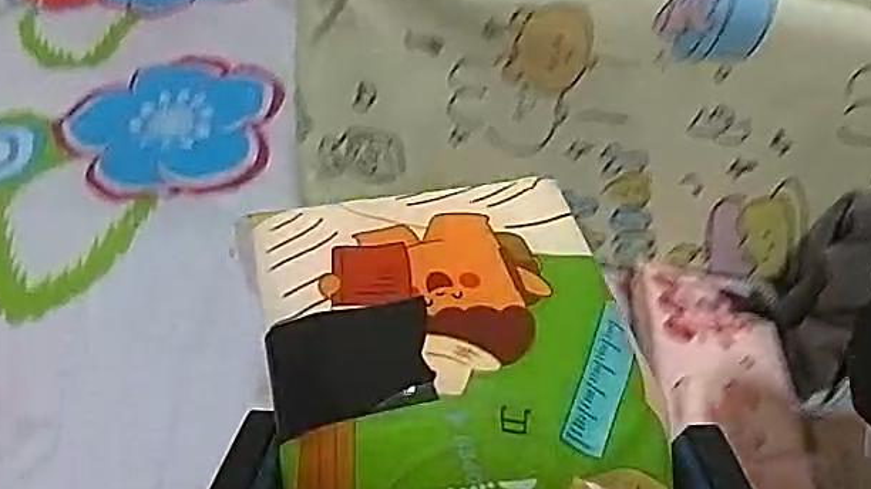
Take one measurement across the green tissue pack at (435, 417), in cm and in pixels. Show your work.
Real size ≈ 4.7 cm
Edges: (290, 437), (645, 390)
Size in pixels = √((645 − 290)² + (437 − 390)²) = 358 px
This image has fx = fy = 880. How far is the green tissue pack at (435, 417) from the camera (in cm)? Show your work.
Distance = focal length × real size ÷ size in pixels = 880 × 4.7 ÷ 358 = 11.6 cm
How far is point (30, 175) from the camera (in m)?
0.27
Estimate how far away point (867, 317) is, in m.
0.11
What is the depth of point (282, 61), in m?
0.34
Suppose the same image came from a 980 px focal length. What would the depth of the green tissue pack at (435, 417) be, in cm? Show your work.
Distance = focal length × real size ÷ size in pixels = 980 × 4.7 ÷ 358 = 12.9 cm
